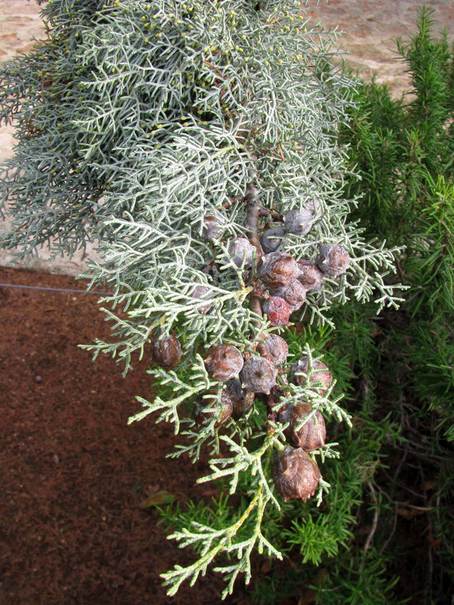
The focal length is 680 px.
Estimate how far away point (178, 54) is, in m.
0.376
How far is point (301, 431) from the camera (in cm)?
27.5
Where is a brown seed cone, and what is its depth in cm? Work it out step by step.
Pixel: (295, 474)
Edge pixels: (284, 448), (305, 501)
Size in pixels = √((305 − 284)² + (501 − 448)²) = 57 px
True size ≈ 2.3 cm
Depth = focal length × true size ÷ size in pixels = 680 × 2.3 ÷ 57 = 27.4 cm
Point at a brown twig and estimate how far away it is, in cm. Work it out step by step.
Pixel: (259, 251)
Edge pixels: (252, 178), (263, 356)
Size in pixels = √((263 − 252)² + (356 − 178)²) = 178 px
True size ≈ 9.1 cm
Depth = focal length × true size ÷ size in pixels = 680 × 9.1 ÷ 178 = 34.8 cm
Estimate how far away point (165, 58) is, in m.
0.372
